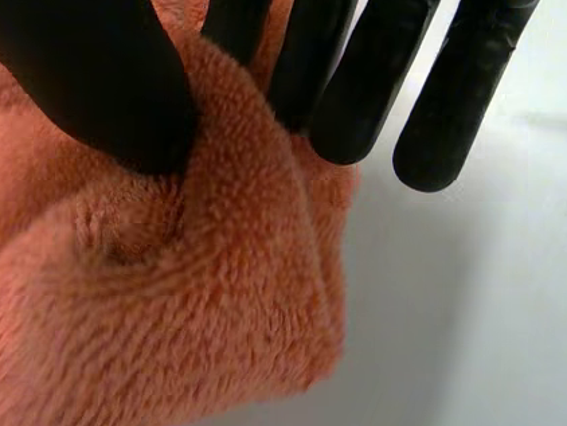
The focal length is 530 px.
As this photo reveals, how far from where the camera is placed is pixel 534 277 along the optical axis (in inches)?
6.80

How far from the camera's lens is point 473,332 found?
0.516ft

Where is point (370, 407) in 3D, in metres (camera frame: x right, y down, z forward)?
(0.023, 0.052, 0.146)

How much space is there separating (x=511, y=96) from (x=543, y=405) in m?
0.156

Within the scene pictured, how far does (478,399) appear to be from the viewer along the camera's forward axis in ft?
0.482

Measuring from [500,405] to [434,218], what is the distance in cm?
6.2

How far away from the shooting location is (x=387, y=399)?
0.483 feet

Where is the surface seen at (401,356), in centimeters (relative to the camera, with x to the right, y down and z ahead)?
(3.3, 4.0, 15.3)

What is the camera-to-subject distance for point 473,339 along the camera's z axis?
0.156 metres

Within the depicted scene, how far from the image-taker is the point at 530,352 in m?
0.156

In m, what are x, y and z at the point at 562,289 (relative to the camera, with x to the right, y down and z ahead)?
(0.088, 0.024, 0.172)

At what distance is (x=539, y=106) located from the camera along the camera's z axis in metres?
0.251

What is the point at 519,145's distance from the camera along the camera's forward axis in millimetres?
221

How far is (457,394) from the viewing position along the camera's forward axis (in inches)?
5.81

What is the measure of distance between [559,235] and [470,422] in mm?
79
